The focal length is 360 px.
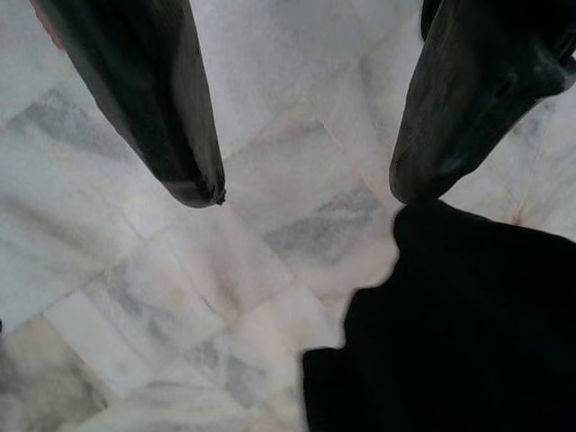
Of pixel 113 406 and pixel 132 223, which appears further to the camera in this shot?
pixel 113 406

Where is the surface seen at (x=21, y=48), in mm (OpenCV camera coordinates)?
(-425, -277, 568)

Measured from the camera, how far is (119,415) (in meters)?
0.916

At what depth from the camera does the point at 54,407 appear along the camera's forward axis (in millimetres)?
888

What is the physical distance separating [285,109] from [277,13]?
15.2 centimetres

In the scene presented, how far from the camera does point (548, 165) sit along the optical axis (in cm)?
77.1

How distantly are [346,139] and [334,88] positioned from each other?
9.6cm

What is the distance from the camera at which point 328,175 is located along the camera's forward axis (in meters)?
0.708

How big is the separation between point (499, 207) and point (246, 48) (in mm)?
634

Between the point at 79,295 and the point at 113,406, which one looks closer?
the point at 79,295

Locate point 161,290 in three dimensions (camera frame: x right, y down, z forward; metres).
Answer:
(-0.276, 0.148, 0.780)

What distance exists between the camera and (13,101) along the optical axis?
59.9 centimetres

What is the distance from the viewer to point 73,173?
658mm

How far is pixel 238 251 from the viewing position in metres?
0.759

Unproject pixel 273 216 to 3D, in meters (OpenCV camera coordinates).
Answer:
(-0.031, -0.012, 0.732)

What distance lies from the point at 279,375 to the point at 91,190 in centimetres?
62.3

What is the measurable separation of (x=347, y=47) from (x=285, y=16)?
0.116 m

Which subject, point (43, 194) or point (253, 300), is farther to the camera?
point (253, 300)

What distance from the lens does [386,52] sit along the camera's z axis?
62.7cm

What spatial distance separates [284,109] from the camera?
648 millimetres

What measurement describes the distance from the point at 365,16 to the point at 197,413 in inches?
38.90
